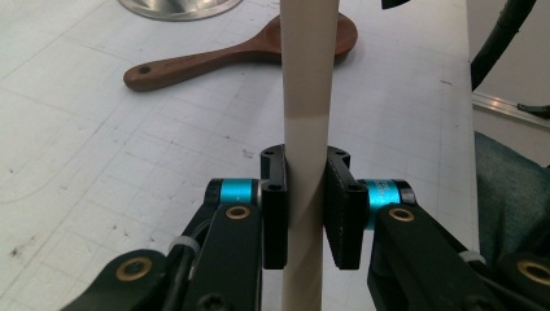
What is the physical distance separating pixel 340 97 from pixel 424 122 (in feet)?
0.237

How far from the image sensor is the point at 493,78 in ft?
3.692

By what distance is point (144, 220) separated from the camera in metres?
0.174

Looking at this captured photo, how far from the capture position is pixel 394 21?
12.18 inches

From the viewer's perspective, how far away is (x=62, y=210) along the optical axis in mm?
173

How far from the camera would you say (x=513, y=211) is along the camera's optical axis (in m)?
0.273

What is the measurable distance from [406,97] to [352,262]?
0.207m

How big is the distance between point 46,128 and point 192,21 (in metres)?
0.164

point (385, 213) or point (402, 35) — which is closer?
point (385, 213)

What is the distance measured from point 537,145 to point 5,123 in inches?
56.41

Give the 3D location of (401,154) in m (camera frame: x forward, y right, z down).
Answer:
(0.214, 0.096, 0.000)

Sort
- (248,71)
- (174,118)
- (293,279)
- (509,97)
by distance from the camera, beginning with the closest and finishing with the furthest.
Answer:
(293,279), (174,118), (248,71), (509,97)

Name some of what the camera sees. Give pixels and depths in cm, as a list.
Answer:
- pale wooden spoon [309,78]: 7.8 cm
- dark wooden spoon [245,52]: 24.4 cm

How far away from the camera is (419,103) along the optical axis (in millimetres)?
245

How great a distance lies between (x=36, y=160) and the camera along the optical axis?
19.1 cm

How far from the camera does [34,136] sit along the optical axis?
200 millimetres

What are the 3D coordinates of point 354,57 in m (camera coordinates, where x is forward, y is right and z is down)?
(0.271, 0.077, -0.094)

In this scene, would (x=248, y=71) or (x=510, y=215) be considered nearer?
(x=248, y=71)
